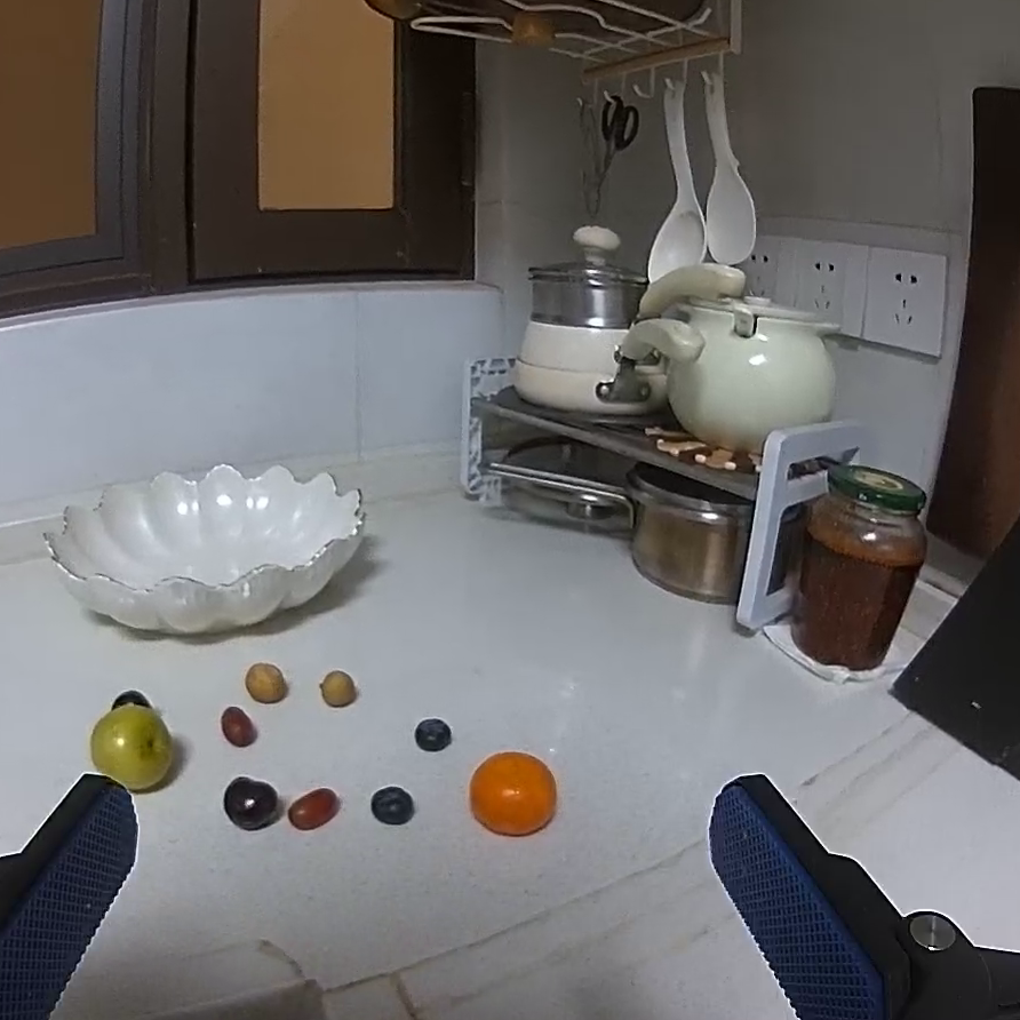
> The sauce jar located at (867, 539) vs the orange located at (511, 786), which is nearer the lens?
The orange
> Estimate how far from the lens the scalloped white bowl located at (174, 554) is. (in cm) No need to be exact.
66cm
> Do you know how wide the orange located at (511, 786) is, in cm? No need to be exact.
4cm
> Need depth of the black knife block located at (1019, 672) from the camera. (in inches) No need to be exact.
13in
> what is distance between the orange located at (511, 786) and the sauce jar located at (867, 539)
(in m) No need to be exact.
0.32m
